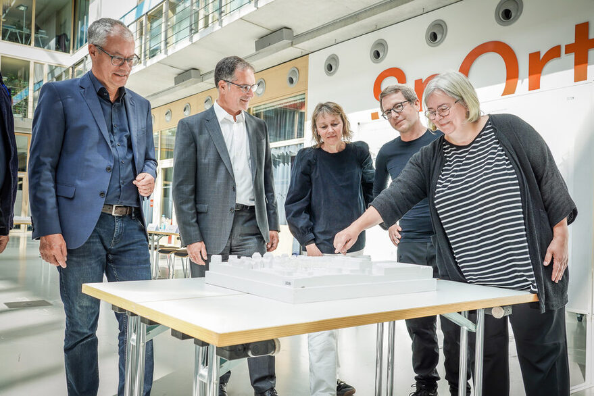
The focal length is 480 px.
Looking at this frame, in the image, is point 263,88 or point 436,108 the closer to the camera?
point 436,108

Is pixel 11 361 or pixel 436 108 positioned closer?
pixel 436 108

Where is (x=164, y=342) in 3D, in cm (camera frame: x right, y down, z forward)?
(-97, 106, 352)

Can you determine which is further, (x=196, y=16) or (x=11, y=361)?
(x=196, y=16)

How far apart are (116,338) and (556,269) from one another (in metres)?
3.02

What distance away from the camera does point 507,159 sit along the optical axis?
1.63m

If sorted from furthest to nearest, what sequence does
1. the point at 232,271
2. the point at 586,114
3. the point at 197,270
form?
the point at 586,114 > the point at 197,270 > the point at 232,271

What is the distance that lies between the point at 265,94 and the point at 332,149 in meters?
5.77

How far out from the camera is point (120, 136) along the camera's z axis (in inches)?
75.6

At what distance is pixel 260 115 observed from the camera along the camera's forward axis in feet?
27.6

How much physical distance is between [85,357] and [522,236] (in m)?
1.61

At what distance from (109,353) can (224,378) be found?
1234 millimetres

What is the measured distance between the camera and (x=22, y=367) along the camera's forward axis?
2.79 metres

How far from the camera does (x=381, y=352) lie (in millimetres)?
1935

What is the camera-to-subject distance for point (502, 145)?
65.2 inches

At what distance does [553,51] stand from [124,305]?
4454mm

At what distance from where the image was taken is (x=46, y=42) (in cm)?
1606

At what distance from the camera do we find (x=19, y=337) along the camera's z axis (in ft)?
11.3

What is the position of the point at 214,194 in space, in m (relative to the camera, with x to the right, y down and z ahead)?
(-0.37, -0.01, 2.17)

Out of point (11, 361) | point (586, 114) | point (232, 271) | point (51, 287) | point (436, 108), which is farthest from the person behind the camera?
point (51, 287)

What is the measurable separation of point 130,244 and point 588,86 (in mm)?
3846

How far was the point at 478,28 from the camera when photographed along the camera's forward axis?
492 centimetres

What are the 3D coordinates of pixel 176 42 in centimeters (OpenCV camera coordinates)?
(-203, -260, 802)
